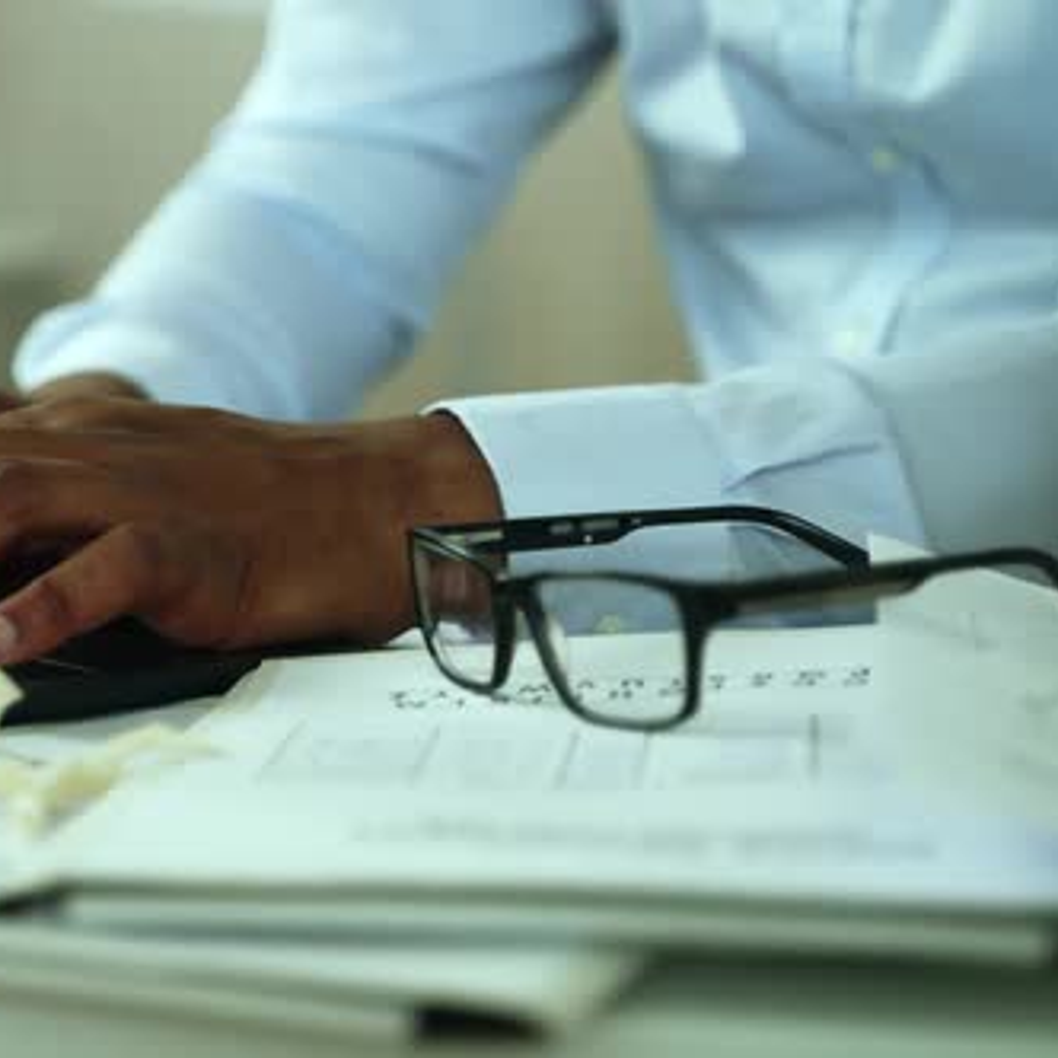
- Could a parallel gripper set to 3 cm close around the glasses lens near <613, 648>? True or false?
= false
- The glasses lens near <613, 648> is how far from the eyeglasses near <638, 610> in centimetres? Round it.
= 3
